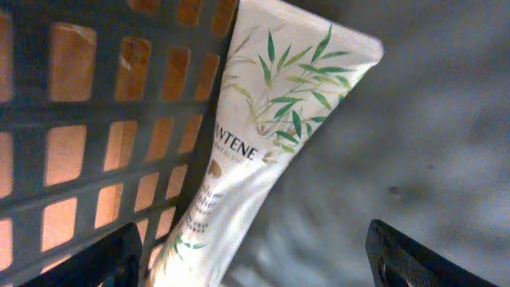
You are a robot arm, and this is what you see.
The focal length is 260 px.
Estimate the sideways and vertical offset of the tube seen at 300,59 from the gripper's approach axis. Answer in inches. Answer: To line the gripper up with the tube seen at 300,59 in its own frame, it should move 0.8 in to the right and 2.2 in up.
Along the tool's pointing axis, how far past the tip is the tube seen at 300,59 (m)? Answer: Measured along the approach axis, the fingertips are short of the tube seen at 300,59 by 0.044 m.
